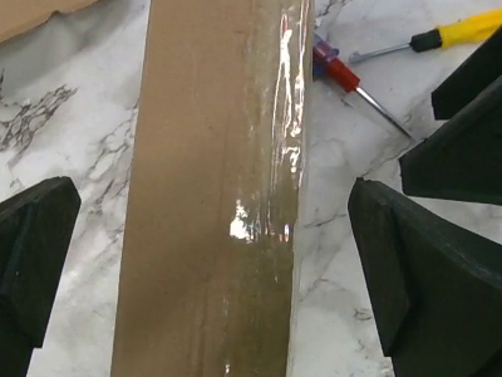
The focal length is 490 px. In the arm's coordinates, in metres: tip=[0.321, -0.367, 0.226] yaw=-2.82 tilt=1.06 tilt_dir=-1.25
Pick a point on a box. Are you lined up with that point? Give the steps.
Box: at (206, 199)
Going straight down, the gripper lands at: (216, 196)
Offset right in the image ≈ -0.003 m
Offset up in the image ≈ -0.001 m
Image right, in the arm's axes = (cos(yaw), sin(yaw)) = (cos(-2.82), sin(-2.82)) = (-0.949, -0.316)
Image up, in the arm's axes = (-sin(yaw), cos(yaw)) = (0.316, -0.949)
Move = offset right × image right + offset up × image up = -0.003 × (-0.949, -0.316) + (-0.001) × (0.316, -0.949) = (0.003, 0.002) m
Goal = tip + move = (0.321, -0.367) + (0.003, 0.002) = (0.324, -0.365) m
Length of the move = √(0.003² + 0.002²) = 0.004 m
Lined up (within 0.02 m)? 0.004 < 0.02, so yes
